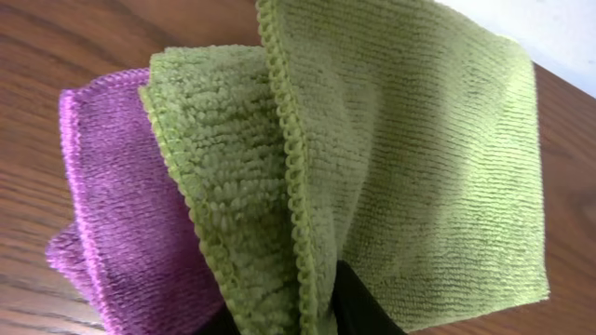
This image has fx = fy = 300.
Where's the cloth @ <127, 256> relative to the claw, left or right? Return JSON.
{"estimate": "left"}
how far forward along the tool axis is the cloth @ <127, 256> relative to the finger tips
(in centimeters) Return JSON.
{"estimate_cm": 0.8}
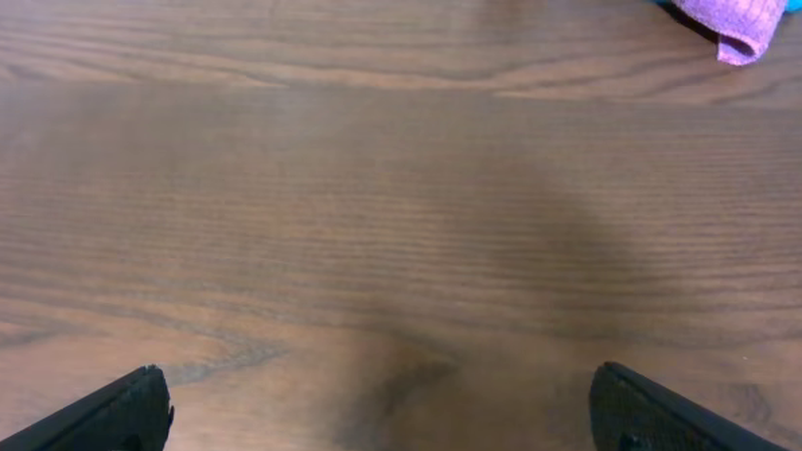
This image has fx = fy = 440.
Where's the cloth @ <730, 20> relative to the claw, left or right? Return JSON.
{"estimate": "right"}
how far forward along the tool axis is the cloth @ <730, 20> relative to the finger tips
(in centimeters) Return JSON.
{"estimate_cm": 25.9}
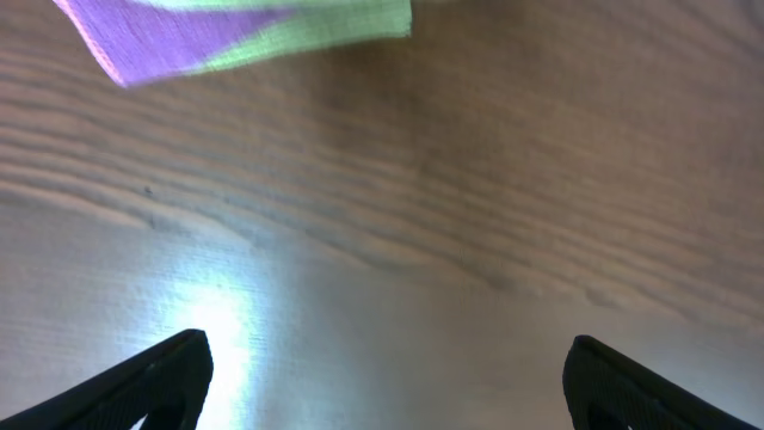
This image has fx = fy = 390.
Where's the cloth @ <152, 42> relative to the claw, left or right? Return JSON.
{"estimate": "left"}
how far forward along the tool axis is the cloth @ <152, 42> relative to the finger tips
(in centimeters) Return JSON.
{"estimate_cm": 10.8}
